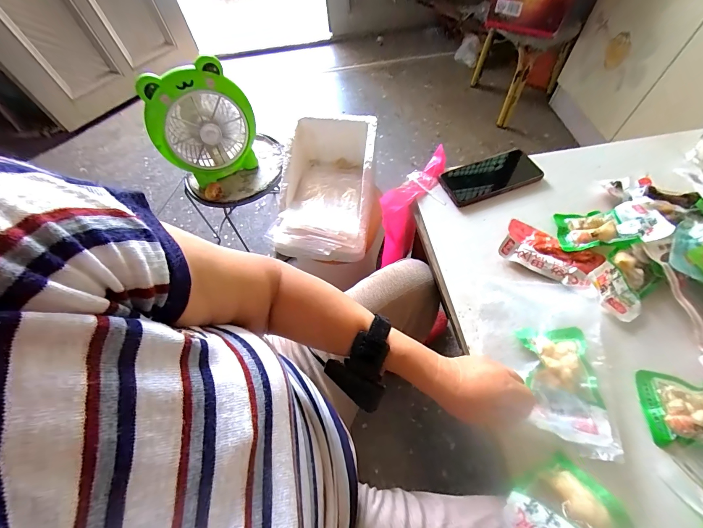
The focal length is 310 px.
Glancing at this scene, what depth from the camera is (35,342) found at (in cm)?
13.6

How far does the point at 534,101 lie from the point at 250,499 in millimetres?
1643

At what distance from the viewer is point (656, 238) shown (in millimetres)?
407

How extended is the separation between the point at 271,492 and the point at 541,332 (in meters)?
0.35

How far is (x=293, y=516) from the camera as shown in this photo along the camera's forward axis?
8.23 inches

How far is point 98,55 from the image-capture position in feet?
4.49

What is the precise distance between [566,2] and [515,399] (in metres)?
1.23

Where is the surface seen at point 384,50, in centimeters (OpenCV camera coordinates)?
(17.4, -112.8, 163.2)

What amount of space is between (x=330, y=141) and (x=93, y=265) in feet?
2.35

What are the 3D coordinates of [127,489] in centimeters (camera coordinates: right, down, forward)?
(-10.9, 11.0, 15.1)

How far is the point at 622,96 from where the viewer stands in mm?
994

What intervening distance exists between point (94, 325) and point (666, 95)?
142.3cm

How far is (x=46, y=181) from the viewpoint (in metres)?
0.17

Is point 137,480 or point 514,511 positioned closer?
point 137,480

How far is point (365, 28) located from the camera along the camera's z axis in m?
1.57

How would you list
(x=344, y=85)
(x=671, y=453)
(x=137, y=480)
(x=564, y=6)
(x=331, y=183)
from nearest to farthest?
(x=137, y=480) < (x=671, y=453) < (x=331, y=183) < (x=564, y=6) < (x=344, y=85)

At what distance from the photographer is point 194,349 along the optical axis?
198mm

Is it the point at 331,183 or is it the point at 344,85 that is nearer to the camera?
the point at 331,183

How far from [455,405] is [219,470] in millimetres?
213

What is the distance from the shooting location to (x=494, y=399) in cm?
29.7

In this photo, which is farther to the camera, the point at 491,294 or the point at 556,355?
the point at 491,294

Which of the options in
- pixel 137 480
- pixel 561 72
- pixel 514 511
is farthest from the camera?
pixel 561 72

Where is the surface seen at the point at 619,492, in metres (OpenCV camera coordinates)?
(0.280, 0.239, 0.324)
